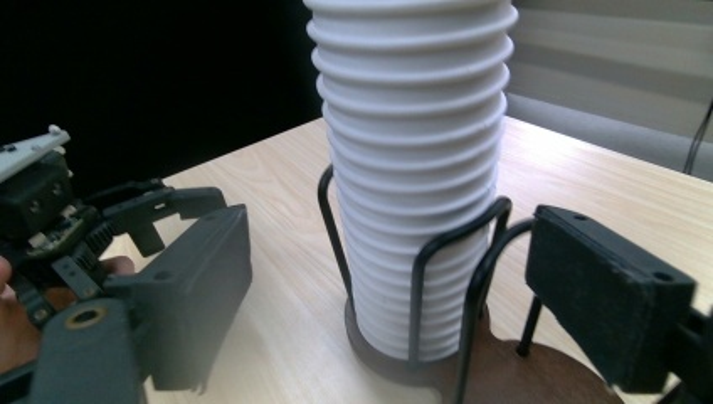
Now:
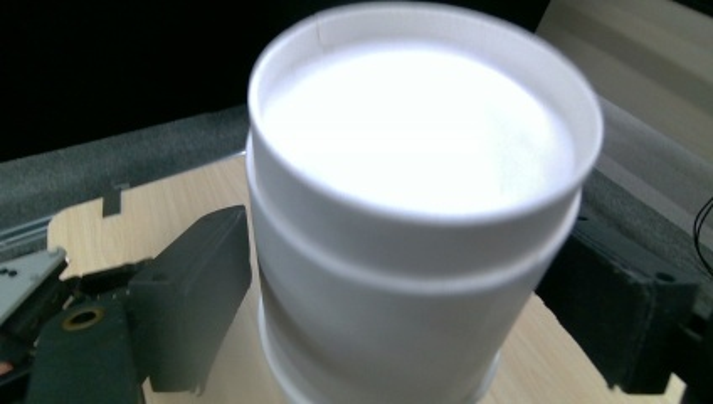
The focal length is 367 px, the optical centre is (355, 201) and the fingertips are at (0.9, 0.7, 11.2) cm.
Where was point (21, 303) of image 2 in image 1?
[17, 170]
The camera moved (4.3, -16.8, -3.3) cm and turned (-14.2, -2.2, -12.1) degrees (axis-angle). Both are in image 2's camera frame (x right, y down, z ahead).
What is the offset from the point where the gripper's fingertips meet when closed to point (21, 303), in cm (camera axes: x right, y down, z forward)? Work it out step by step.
Same point in image 1: (17, 170)
Lens distortion: small
Without the rotation = (17, 170) rotated by (14.2, 2.2, 12.1) degrees = (41, 4)
Disparity in y = 4 − 303 = -299 px
Pixels from centre = 4 − 201 = -197 px
Depth = (focal length × move down − pixels from centre × move ahead) ÷ disparity = (367 × (-16.8) − (-197) × (-3.3)) ÷ (-299) = (-6165.6 − 650.1) ÷ (-299) = -6815.7 ÷ (-299) = 22.8 cm
Right of the camera ≈ -21.0 cm
Down from the camera ≈ 6.4 cm
Offset = (right, down, depth) − fingertips = (-21.0, 6.4, 22.8) − (0.9, 0.7, 11.2) = (-21.9, 5.7, 11.6) cm
Between the fingers? no
